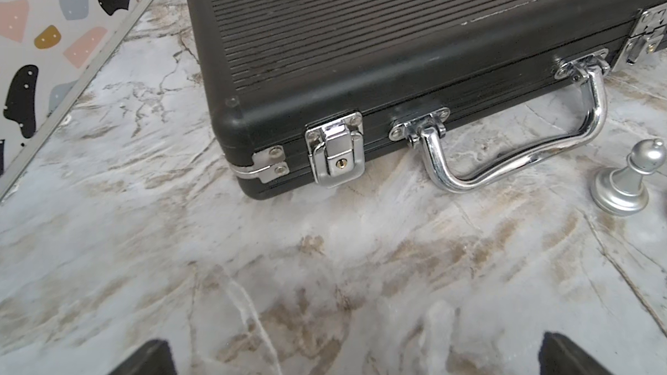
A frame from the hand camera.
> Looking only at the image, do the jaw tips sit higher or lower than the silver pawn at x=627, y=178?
The jaw tips are lower in the image.
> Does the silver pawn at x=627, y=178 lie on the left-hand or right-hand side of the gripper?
Right, as far as I can tell.
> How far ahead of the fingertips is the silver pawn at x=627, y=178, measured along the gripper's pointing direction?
Still 0.091 m.
